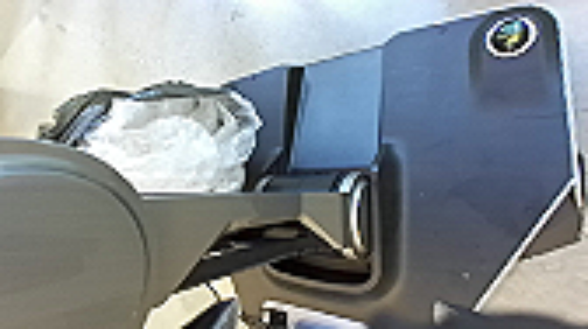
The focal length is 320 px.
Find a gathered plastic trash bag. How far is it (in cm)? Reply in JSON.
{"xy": [169, 131], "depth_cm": 37.8}
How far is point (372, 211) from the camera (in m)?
0.444
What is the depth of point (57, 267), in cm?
16.2
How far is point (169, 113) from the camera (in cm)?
39.3
